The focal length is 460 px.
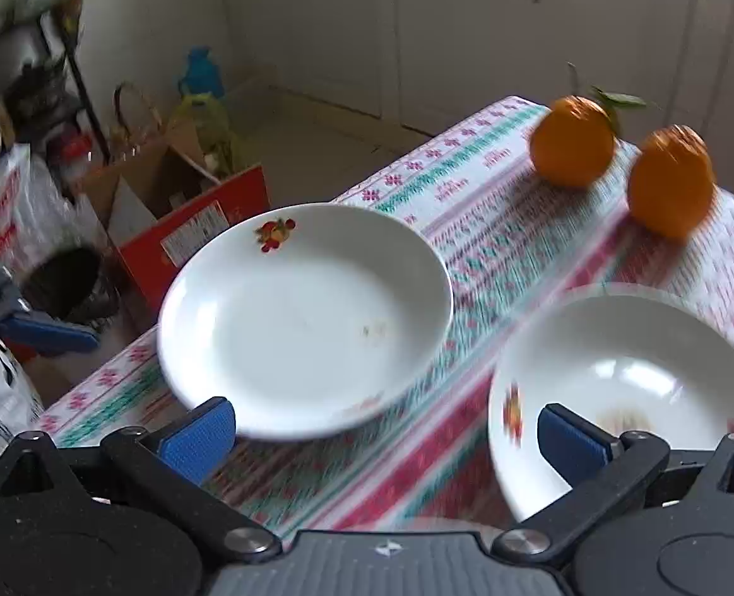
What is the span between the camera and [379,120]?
1.433 m

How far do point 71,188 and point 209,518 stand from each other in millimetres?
1422

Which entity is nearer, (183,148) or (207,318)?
(207,318)

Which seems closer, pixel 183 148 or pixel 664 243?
pixel 664 243

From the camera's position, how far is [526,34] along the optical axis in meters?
0.921

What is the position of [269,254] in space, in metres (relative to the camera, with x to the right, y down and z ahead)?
(-0.072, -0.032, 0.343)

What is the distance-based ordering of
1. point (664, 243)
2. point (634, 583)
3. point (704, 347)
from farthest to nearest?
point (664, 243), point (704, 347), point (634, 583)

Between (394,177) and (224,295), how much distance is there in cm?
19.0

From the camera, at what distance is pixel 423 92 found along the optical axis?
1250 mm

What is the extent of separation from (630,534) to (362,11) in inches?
55.99

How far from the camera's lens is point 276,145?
1575 millimetres

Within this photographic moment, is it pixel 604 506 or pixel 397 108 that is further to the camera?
pixel 397 108

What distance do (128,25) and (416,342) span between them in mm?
1678

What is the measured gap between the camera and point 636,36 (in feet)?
2.435

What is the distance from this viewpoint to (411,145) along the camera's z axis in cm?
141.1

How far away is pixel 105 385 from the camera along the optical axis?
0.289 m

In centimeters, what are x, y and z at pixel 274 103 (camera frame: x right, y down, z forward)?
(-37.0, -76.5, 171.5)

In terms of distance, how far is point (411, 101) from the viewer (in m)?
1.302

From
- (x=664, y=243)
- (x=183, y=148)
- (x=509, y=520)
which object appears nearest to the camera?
(x=509, y=520)

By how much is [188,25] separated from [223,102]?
1.204 feet

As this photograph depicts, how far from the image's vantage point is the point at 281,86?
5.447ft

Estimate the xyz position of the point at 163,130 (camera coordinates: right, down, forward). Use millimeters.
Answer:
(-585, -475, 1196)

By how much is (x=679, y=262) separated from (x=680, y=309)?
0.098 m
